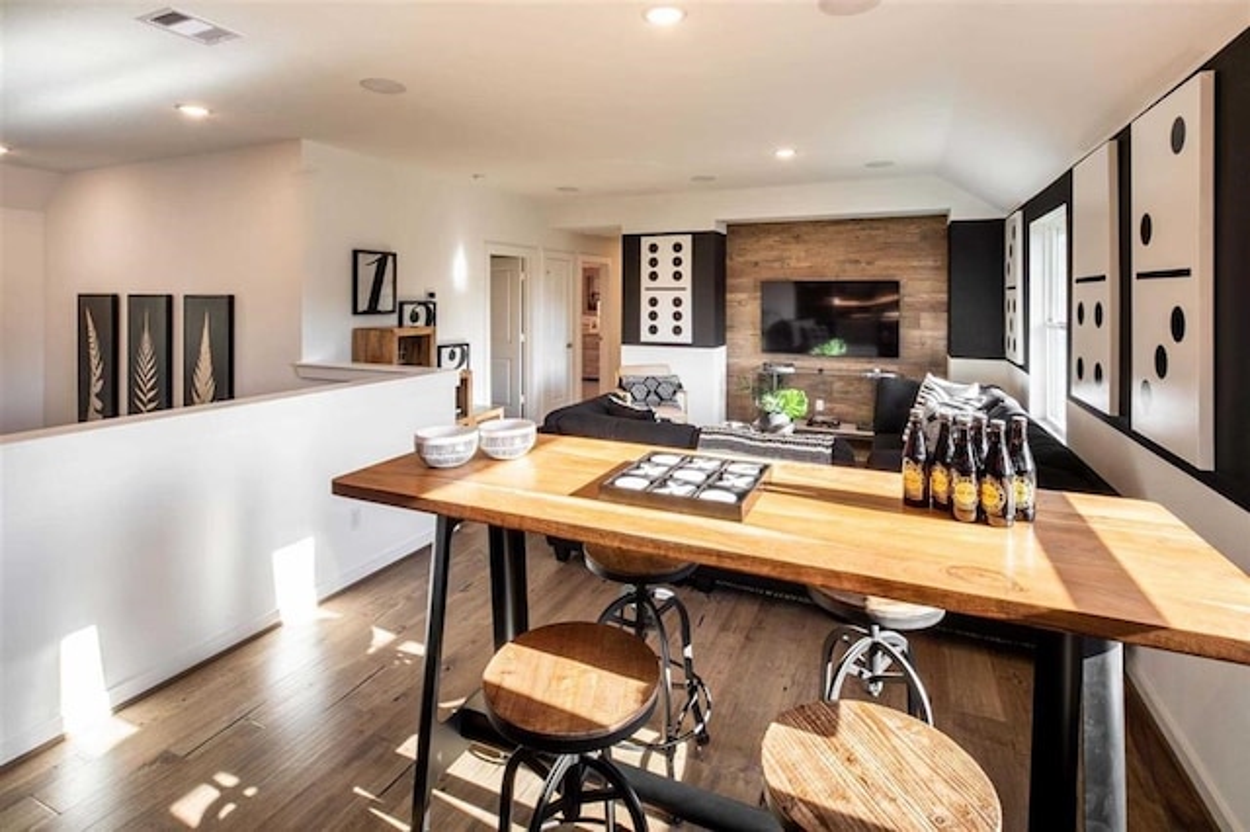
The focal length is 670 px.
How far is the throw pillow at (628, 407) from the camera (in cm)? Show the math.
Edges: (605, 404), (656, 415)
True size ≈ 32.6 cm
Apparent size = √((656 - 605)² + (415 - 404)²) = 52 px
Depth = focal length × true size / apparent size = 670 × 32.6 / 52 = 420.0 cm
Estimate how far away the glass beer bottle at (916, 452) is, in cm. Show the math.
Edges: (915, 408), (918, 508)
True size ≈ 22.6 cm
Apparent size = √((918 - 915)² + (508 - 408)²) = 100 px
Depth = focal length × true size / apparent size = 670 × 22.6 / 100 = 151.4 cm
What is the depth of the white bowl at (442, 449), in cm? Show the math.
Edges: (414, 446), (478, 446)
True size ≈ 17.7 cm
Apparent size = 478 - 414 = 64 px
Depth = focal length × true size / apparent size = 670 × 17.7 / 64 = 185.3 cm
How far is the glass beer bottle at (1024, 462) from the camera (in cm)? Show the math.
Edges: (1018, 415), (1028, 521)
True size ≈ 22.0 cm
Apparent size = √((1028 - 1018)² + (521 - 415)²) = 106 px
Depth = focal length × true size / apparent size = 670 × 22.0 / 106 = 139.1 cm
